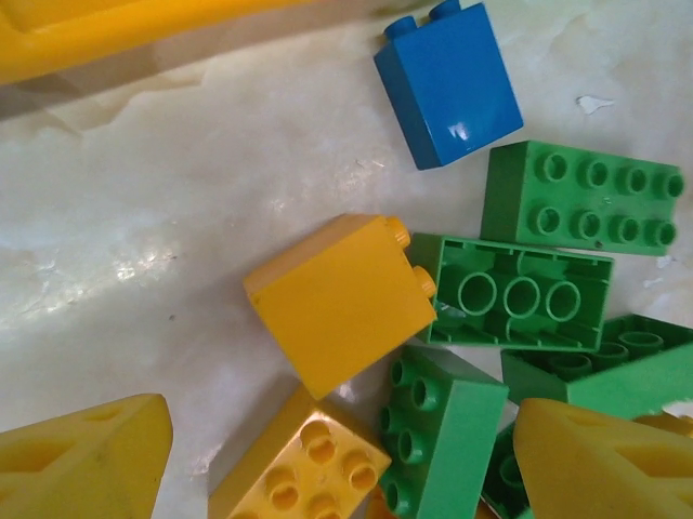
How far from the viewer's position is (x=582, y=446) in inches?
2.75

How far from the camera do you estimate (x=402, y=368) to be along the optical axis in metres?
0.134

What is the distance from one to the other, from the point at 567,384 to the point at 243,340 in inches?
3.91

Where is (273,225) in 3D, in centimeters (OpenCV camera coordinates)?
(-2.0, -1.1, 12.9)

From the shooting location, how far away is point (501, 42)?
0.142 meters

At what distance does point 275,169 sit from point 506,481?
129mm

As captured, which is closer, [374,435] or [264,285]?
[264,285]

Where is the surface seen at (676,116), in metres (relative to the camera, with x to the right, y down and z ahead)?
(0.133, -0.058, 0.166)

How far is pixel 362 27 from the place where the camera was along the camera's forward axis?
5.08 inches

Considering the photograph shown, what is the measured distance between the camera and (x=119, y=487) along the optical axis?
74 millimetres

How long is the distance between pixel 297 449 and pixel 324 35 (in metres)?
0.121

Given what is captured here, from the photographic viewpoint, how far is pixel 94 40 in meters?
0.083

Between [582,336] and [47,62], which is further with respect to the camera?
[582,336]

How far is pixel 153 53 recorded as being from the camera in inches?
4.51

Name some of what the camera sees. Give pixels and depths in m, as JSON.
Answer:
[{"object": "loose yellow block", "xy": [337, 301], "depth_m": 0.104}]

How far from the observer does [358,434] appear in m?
0.127

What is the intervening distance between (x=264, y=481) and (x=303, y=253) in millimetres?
65

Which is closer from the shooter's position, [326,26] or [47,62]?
[47,62]
